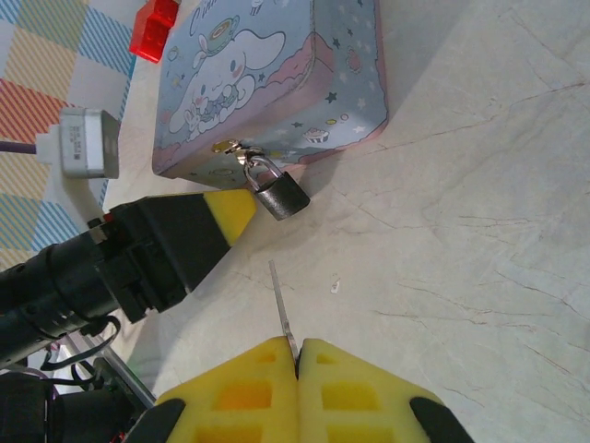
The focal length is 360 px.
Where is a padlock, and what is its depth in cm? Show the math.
Position in the image: (281, 196)
Endpoints: (248, 157), (296, 212)
Size in the image = √((296 - 248)² + (212 - 157)²) = 73 px
True size ≈ 5.0 cm
Distance = focal length × true size / size in the image = 360 × 5.0 / 73 = 24.7 cm
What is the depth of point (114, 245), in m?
0.21
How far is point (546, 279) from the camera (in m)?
0.15
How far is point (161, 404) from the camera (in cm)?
6.3
